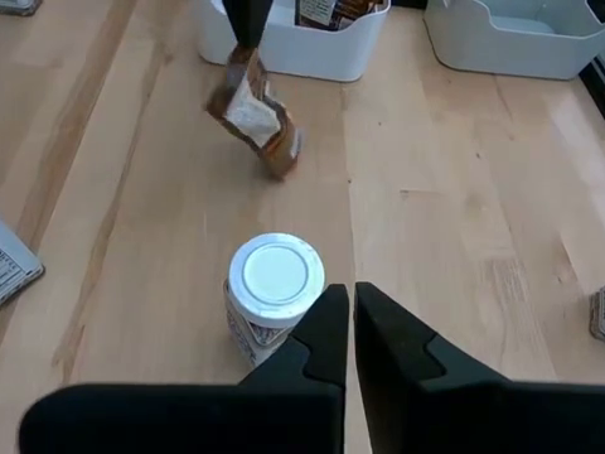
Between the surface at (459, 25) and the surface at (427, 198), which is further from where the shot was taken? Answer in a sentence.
That's the surface at (459, 25).

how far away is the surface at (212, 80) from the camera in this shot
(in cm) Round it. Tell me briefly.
Around 42 cm.

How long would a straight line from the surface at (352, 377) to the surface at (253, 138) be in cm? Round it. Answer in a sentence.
They're about 18 cm apart.

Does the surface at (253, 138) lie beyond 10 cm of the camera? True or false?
True

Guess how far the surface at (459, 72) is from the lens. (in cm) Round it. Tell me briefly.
Somewhere near 47 cm.

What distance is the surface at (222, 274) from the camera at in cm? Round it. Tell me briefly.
Approximately 30 cm.

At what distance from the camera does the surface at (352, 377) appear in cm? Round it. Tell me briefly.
27 cm.

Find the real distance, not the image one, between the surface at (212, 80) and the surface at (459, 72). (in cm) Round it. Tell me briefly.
Looks like 28 cm.

